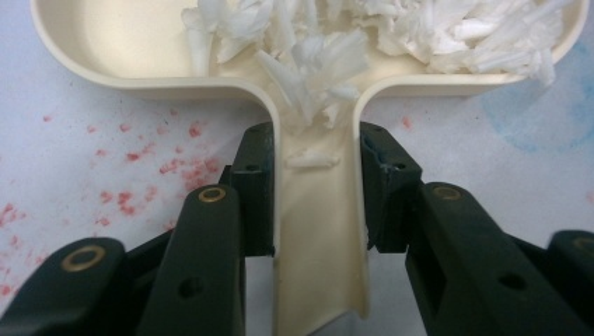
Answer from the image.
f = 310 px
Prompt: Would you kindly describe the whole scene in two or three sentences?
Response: A black two-fingered gripper is positioned around the narrow part of a cream-coloured scoop-like object that holds a heap of white, shredded-looking pieces. A few of the pieces have spilled onto the narrow part. The pale surface underneath has scattered red marks on the left and a faint blue patch on the right.

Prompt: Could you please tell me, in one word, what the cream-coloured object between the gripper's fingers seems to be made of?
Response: Plastic

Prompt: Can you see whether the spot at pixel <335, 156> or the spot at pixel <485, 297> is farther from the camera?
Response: The spot at pixel <335, 156>.

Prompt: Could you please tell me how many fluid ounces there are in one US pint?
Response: There are 16 US fluid ounces in one US pint.

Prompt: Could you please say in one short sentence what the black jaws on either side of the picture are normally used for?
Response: They are normally used for gripping and holding objects.

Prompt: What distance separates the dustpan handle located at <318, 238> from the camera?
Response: 0.096m.

